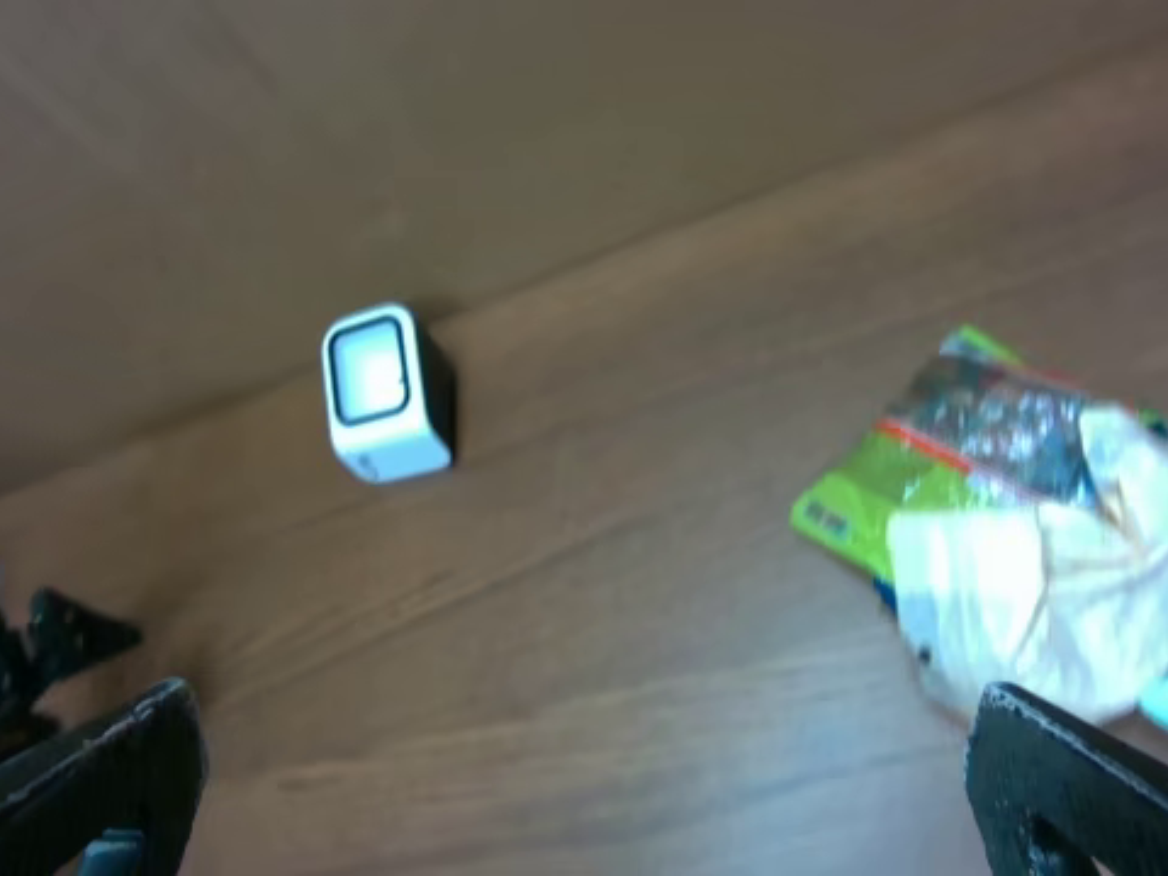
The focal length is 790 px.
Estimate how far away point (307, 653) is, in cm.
63.8
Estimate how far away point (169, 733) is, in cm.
8.8
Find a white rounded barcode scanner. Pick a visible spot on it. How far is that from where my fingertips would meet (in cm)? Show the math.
Where the fingertips would meet: at (580, 724), depth ≈ 9.5 cm
White rounded barcode scanner: at (390, 392), depth ≈ 63.6 cm
Forward = object depth - fingertip depth = 63.6 - 9.5 = 54.1 cm
Right of the fingertips ≈ -15.4 cm
Down from the fingertips ≈ -6.8 cm
Straight-line distance = sqrt(forward^2 + right^2 + down^2) = sqrt(54.1^2 + (-15.4)^2 + (-6.8)^2) = 56.7 cm
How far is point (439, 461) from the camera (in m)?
0.66
